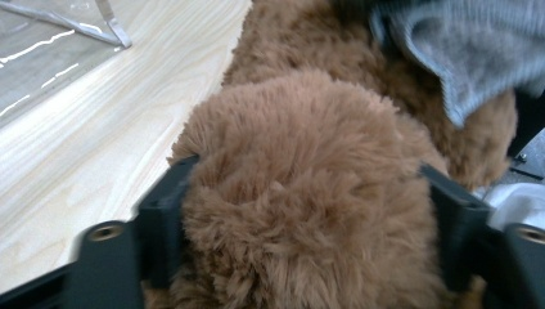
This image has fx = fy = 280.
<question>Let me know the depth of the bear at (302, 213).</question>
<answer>approximately 7.1 cm</answer>
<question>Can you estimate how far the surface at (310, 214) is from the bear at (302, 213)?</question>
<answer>approximately 0.2 cm</answer>
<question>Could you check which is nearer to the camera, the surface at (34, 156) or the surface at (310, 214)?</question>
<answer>the surface at (310, 214)</answer>
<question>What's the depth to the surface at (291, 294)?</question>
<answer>approximately 6.4 cm</answer>
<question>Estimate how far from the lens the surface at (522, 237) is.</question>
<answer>approximately 6.3 cm</answer>
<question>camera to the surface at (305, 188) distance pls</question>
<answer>approximately 7.3 cm</answer>
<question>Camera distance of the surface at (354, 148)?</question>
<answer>approximately 7.9 cm</answer>
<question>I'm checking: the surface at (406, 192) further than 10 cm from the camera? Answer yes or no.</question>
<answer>no</answer>
